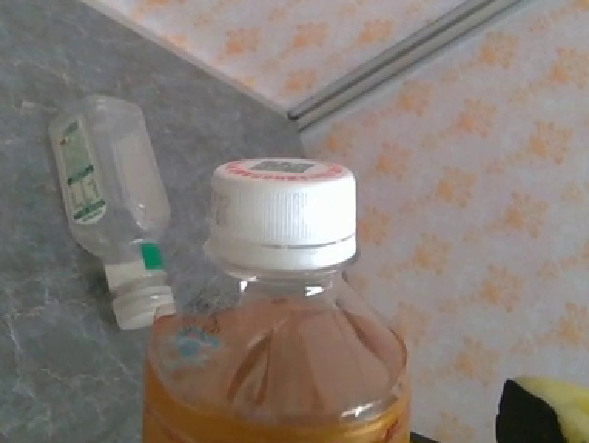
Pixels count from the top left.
The surface at (427, 17) to the surface at (131, 363), how far?
Options: 41.5 centimetres | 62.1 centimetres | 138.9 centimetres | 92.8 centimetres
Answer: 62.1 centimetres
How much distance lies between the surface at (42, 286) and the surface at (432, 16), point to point?
Options: 64.4 centimetres | 29.4 centimetres
Answer: 64.4 centimetres
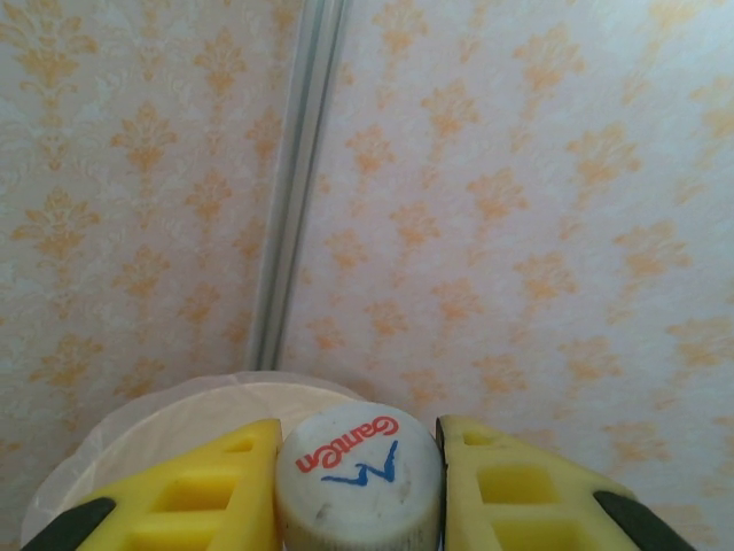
The surface at (482, 450) to the surface at (48, 223), how far?
Options: 34.2 centimetres | 18.8 centimetres
Answer: 34.2 centimetres
How much distance lies between the surface at (91, 66) and the surface at (314, 338), point to point?
Options: 69.6 centimetres | 40.1 centimetres
Answer: 40.1 centimetres
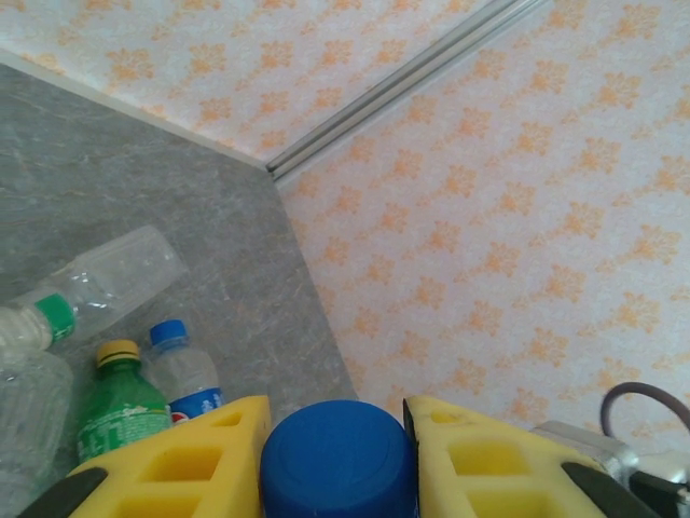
The surface at (248, 360) to the surface at (60, 168), how far?
Options: 27.4 centimetres | 9.0 centimetres | 5.1 centimetres | 15.7 centimetres
Answer: 27.4 centimetres
How much distance lies between the surface at (327, 315) and the surface at (529, 416), point to point?
Options: 17.7 centimetres | 73.3 centimetres | 36.0 centimetres
Answer: 36.0 centimetres
